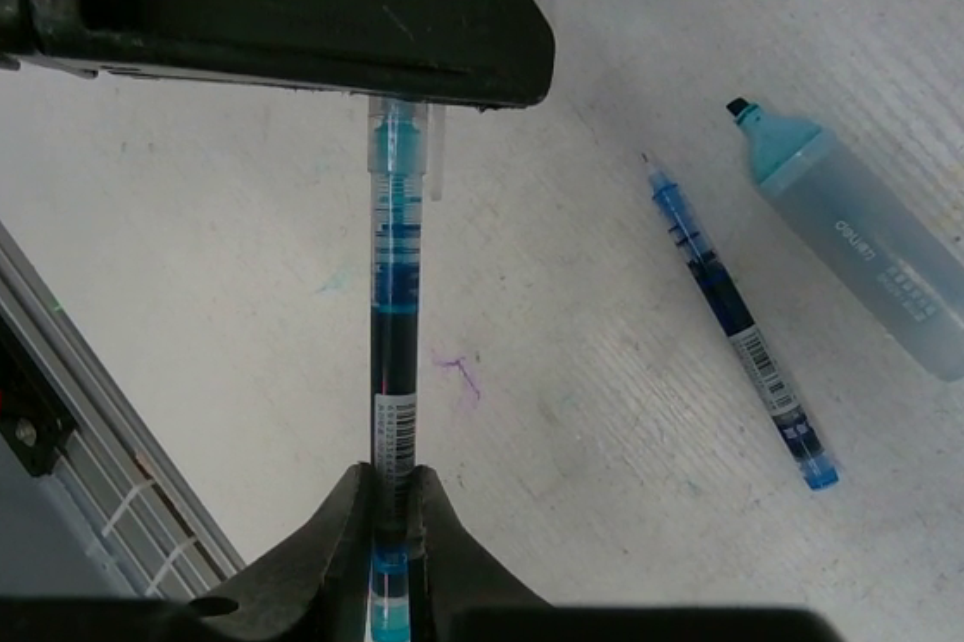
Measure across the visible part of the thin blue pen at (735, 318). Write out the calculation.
Actual size ≈ 12.3 cm
Edge pixels: (646, 156), (827, 485)
Size in the image = √((827 - 646)² + (485 - 156)²) = 376 px
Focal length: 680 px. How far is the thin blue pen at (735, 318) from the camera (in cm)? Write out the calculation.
Distance from the camera = focal length × actual size / size in the image = 680 × 12.3 / 376 = 22.2 cm
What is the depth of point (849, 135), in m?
0.195
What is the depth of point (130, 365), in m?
0.395
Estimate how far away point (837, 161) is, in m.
0.189
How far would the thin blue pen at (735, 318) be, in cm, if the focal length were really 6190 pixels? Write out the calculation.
Distance from the camera = focal length × actual size / size in the image = 6190 × 12.3 / 376 = 202.5 cm
